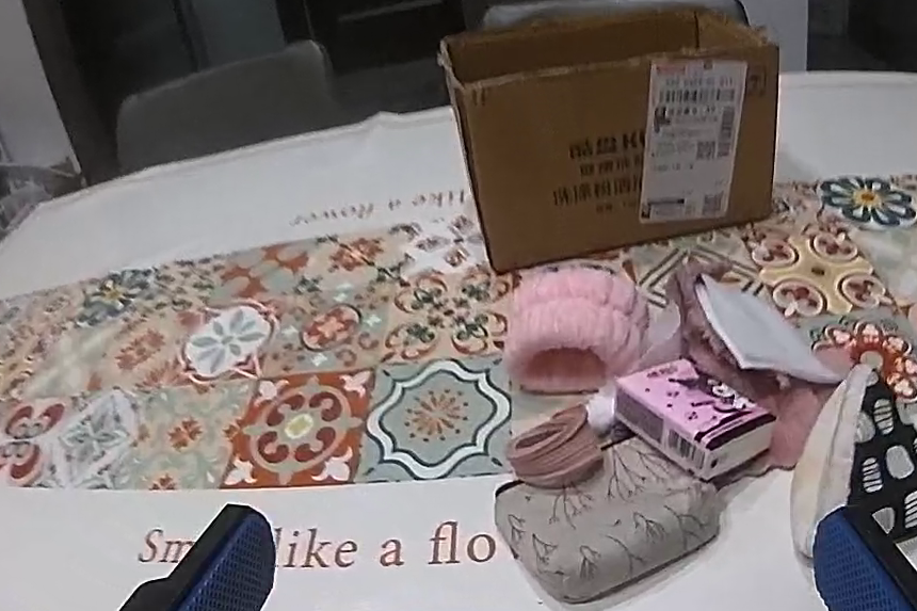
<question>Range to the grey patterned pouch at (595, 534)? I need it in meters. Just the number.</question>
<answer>0.280</answer>
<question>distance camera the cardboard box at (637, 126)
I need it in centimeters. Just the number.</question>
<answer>43.5</answer>
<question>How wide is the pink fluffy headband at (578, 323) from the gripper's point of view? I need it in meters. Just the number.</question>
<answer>0.076</answer>
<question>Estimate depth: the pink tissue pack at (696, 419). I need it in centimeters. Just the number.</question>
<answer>30.7</answer>
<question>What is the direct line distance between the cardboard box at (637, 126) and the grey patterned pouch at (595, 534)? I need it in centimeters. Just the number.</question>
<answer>28.0</answer>
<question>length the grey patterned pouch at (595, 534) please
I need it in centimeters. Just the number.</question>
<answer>9.3</answer>
